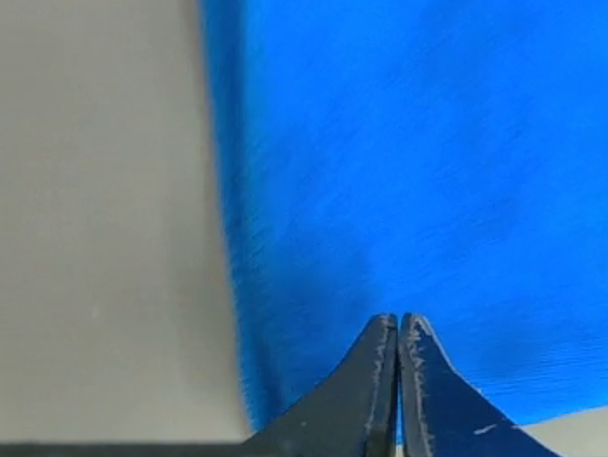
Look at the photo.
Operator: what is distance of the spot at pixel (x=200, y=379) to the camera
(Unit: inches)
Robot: 7.0 in
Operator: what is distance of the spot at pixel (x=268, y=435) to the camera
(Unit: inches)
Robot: 3.4 in
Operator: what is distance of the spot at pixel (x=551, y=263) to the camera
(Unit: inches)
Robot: 7.9 in
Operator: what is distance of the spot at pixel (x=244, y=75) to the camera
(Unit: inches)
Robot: 6.8 in
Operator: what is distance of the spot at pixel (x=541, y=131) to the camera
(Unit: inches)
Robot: 7.8 in
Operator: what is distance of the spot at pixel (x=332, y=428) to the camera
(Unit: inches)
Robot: 3.4 in
